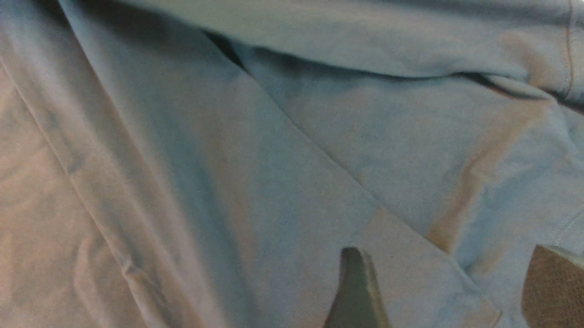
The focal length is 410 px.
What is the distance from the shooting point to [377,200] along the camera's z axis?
0.967 ft

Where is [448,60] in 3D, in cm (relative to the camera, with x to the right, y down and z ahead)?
(11.2, -8.4, 31.3)

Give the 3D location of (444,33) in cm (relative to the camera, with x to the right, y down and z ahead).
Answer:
(11.0, -10.5, 31.6)

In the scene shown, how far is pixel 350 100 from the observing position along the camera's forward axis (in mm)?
305

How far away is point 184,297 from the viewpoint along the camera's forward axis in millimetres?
277

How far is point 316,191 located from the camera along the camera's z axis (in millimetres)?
294

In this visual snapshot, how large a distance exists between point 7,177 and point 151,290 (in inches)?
4.95

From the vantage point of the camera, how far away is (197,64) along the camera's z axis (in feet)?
0.993

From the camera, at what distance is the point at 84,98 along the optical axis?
0.294 m

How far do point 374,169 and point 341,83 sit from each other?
6.8cm

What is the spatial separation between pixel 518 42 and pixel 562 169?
10.2 centimetres

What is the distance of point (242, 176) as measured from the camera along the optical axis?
292mm

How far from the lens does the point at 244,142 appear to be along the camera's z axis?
29.6 centimetres

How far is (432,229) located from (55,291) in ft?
0.845
